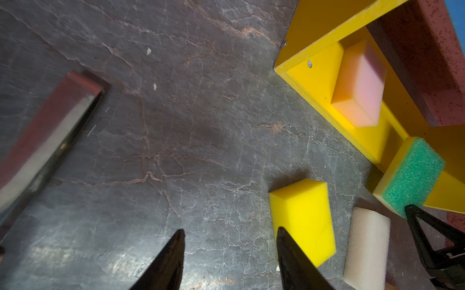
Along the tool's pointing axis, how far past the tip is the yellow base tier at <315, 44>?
Ignoring sideways offset, the yellow base tier at <315, 44> is ahead of the fingertips along the gripper's pointing direction by 4.7 inches.
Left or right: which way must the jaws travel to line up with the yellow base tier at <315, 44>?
For alignment with the yellow base tier at <315, 44>, the direction of travel is right.
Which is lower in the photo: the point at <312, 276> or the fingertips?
In the photo, the point at <312, 276> appears lower than the fingertips.
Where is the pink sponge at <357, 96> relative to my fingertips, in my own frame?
From the current fingertip position, the pink sponge at <357, 96> is reached by moving 6.8 inches to the right, 1.7 inches up and 6.3 inches forward.
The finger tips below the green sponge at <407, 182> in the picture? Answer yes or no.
Yes.
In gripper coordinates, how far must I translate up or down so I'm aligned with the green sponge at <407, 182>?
The gripper's vertical error to the green sponge at <407, 182>, expressed in its own frame, is 3.4 inches down.
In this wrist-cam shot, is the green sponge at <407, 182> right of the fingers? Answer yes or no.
Yes
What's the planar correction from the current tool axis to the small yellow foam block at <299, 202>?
To center the small yellow foam block at <299, 202> on the tool axis, the gripper moves 3.0 inches to the right and 1.8 inches down.
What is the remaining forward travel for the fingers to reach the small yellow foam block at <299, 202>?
Moving straight along its axis, the tool tip reaches the level of the small yellow foam block at <299, 202> after 2.8 inches.
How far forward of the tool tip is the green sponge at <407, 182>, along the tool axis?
The gripper's remaining advance to be level with the green sponge at <407, 182> is 5.8 inches.
